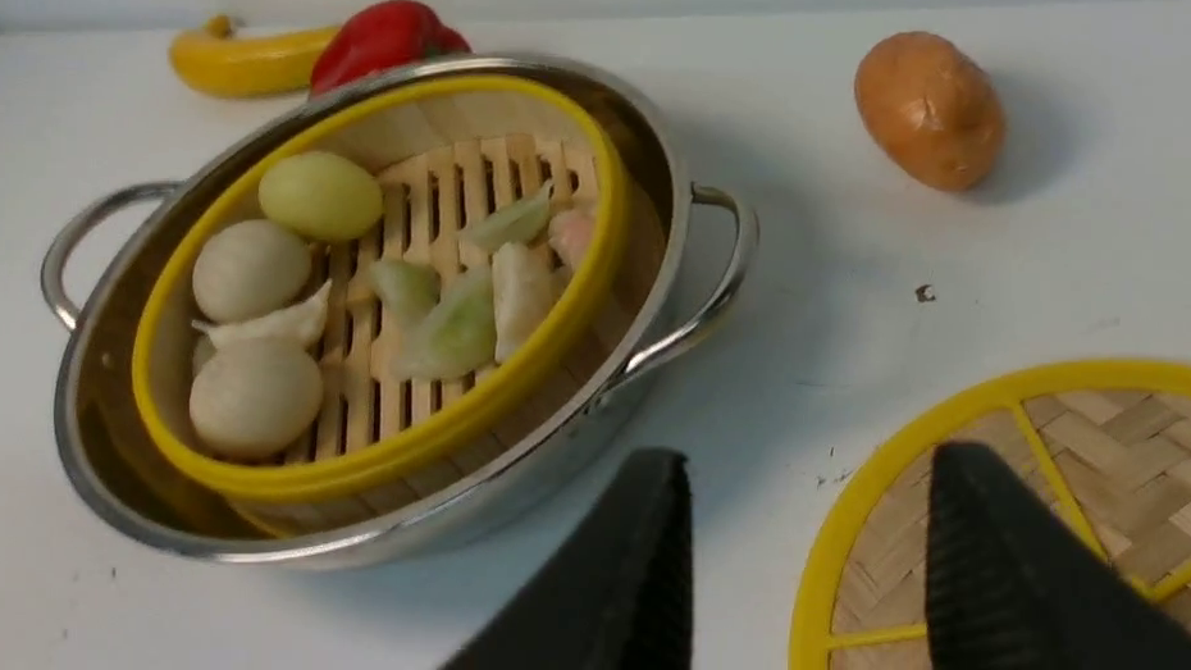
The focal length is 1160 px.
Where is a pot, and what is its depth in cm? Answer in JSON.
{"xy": [154, 505], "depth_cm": 43.8}
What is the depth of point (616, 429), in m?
0.479
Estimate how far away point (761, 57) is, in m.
0.673
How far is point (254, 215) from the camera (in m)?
0.548
